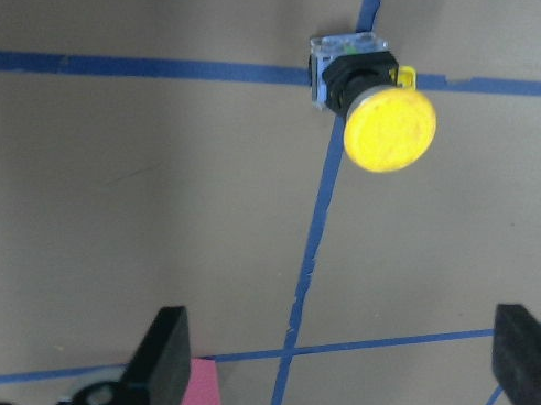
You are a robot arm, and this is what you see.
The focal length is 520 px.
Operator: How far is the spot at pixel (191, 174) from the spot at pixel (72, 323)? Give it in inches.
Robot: Looks like 5.6 inches.
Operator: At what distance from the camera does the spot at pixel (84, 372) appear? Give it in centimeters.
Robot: Around 38.7 centimeters.
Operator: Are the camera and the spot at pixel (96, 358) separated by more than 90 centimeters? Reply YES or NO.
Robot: NO
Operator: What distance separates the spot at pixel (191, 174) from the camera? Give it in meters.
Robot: It's roughly 0.289 meters from the lens.
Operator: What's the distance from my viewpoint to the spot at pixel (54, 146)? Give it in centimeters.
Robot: About 26.4 centimeters.
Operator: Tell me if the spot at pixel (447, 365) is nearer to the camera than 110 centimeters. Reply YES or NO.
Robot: YES
